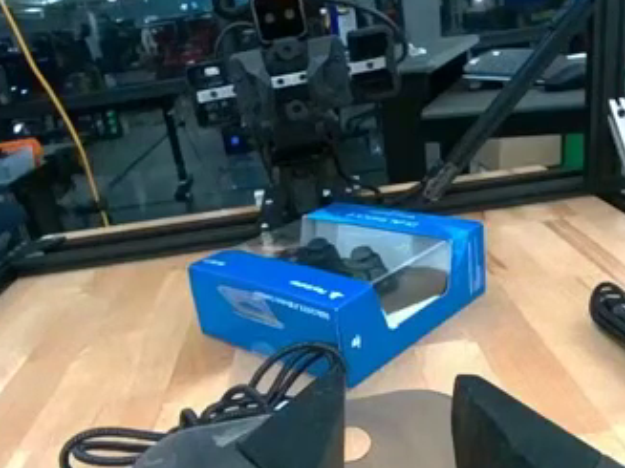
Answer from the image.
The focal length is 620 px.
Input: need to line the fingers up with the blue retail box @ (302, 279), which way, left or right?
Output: left
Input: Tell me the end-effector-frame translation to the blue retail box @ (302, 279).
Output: 42 mm to the left / 93 mm down / 345 mm forward
